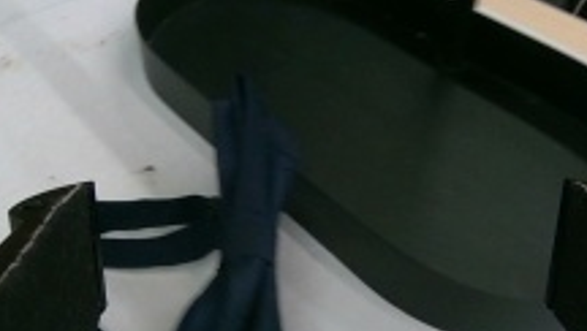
Has the tray near [447, 302] got more than 80 mm of space between it and the camera? Answer yes or no.
Answer: yes
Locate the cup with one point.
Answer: no cup visible
